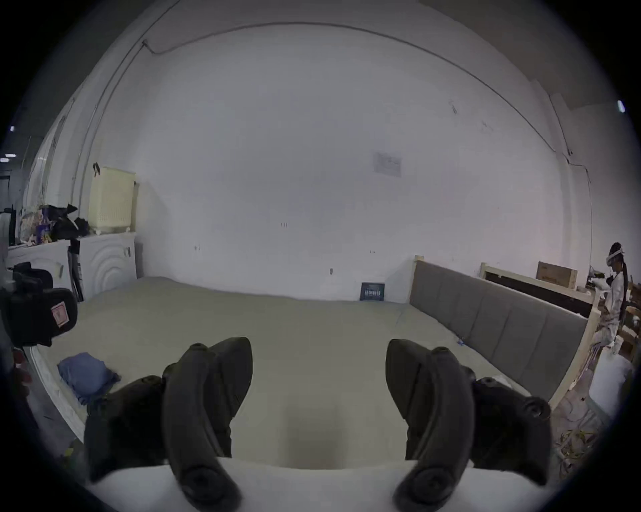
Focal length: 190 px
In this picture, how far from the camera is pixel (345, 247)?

49.6 inches

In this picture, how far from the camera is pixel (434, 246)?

50.9 inches

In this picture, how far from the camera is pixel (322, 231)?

48.6 inches

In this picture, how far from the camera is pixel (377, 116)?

44.9 inches

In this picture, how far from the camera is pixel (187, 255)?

46.7 inches

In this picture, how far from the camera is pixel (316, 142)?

45.2 inches

